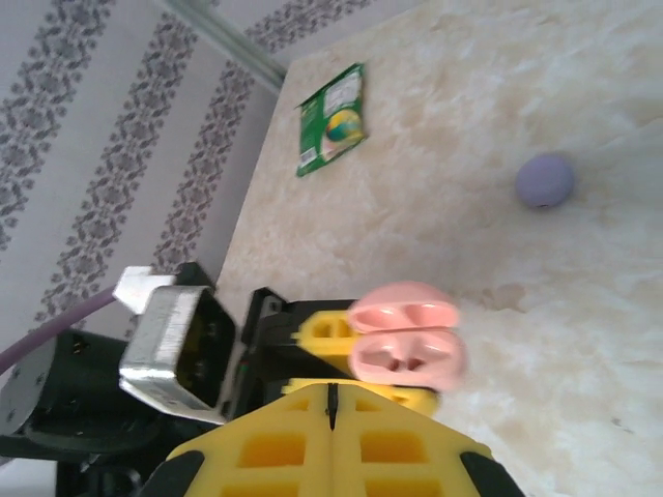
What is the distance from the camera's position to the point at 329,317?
202mm

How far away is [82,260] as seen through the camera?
2.085 feet

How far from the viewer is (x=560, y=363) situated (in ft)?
1.070

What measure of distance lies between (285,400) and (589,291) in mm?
331

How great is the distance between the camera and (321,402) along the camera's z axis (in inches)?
3.15

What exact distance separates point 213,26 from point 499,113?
56.9cm

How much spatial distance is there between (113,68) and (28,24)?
11.4cm

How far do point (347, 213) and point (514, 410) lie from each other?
1.039 ft

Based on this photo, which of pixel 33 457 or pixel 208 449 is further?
pixel 33 457

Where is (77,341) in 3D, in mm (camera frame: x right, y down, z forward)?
(-135, 47, 215)

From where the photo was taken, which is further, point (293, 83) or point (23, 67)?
point (293, 83)

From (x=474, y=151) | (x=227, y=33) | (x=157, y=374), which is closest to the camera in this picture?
(x=157, y=374)

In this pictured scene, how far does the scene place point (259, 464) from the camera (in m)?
0.073

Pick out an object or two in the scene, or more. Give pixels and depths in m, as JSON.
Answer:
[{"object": "case", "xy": [406, 342], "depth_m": 0.173}]

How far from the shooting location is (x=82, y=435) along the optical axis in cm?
20.0

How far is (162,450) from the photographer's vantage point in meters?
0.231

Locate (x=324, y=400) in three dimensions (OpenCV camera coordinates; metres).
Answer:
(-0.001, 0.029, 0.081)

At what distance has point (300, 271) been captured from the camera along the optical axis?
587 mm
